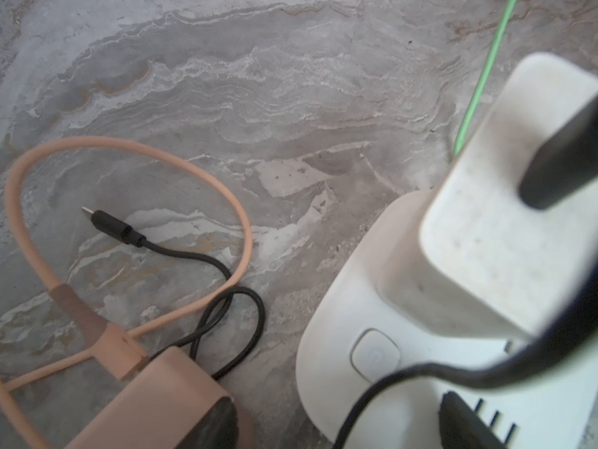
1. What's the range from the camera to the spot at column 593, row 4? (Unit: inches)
I'd say 6.6 inches.
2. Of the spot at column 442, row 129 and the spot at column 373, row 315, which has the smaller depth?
It's the spot at column 373, row 315.
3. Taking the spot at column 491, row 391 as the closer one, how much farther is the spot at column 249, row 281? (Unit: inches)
Approximately 2.0 inches.
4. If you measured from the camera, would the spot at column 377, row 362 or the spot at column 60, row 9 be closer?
The spot at column 377, row 362 is in front.
